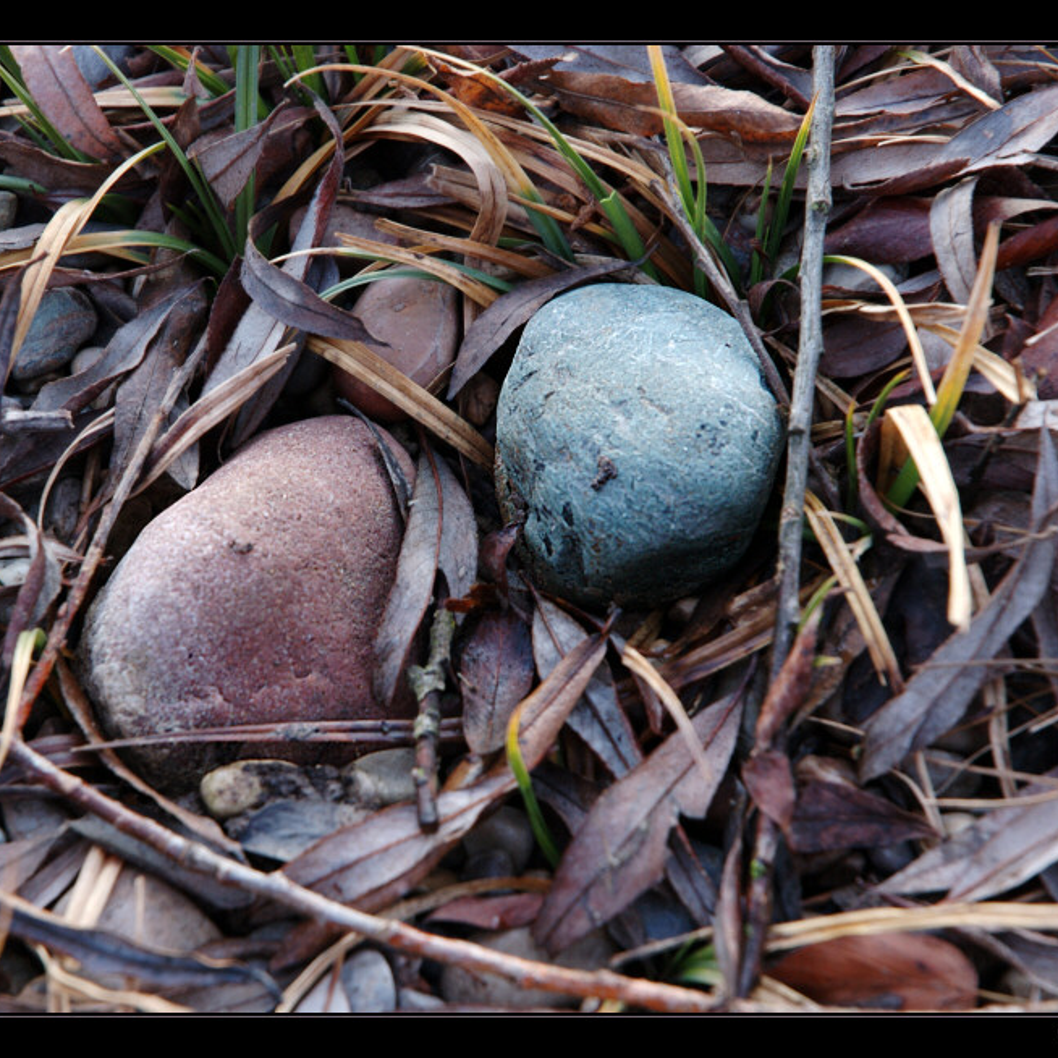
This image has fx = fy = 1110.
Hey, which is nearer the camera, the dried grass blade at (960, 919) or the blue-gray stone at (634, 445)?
The dried grass blade.
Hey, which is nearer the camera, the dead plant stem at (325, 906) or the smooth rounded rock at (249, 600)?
The dead plant stem.
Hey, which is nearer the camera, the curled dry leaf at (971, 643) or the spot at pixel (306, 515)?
The curled dry leaf at (971, 643).
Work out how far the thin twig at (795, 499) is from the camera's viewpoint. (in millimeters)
Roughly 244mm.
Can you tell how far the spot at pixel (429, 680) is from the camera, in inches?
Roughly 10in.
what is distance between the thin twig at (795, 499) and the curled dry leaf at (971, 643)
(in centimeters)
Roughly 5cm.
